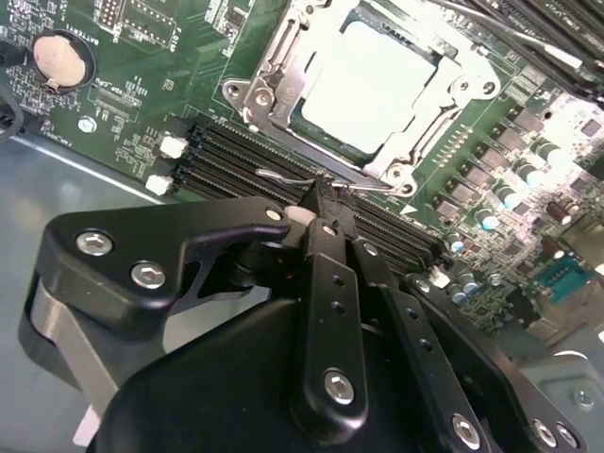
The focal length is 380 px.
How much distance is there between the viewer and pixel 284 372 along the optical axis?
0.069m

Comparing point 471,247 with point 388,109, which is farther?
point 471,247

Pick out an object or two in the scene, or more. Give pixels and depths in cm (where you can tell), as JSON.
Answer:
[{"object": "cpu cover", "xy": [283, 89], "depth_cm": 15.3}, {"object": "thin wire locking lever", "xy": [277, 175]}]

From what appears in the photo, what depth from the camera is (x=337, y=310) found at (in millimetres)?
84

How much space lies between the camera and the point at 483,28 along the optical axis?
146mm

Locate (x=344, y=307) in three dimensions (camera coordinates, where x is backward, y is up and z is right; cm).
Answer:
(-8.4, -1.8, 1.0)

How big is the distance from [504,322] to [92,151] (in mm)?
250

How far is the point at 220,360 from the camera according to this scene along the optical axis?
0.065 metres

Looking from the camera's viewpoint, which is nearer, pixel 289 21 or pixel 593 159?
pixel 289 21

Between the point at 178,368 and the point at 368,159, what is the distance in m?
0.134

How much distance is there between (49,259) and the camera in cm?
6.6

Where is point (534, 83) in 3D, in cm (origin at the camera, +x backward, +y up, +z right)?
(-15.7, 6.0, 9.9)

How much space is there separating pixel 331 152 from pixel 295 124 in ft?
0.069

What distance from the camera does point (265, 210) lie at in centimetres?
11.0

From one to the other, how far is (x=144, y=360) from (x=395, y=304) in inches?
2.32

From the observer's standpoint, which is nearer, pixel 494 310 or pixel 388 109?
pixel 388 109

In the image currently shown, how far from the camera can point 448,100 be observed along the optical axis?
15.9 centimetres

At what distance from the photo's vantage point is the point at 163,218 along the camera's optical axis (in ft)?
0.282
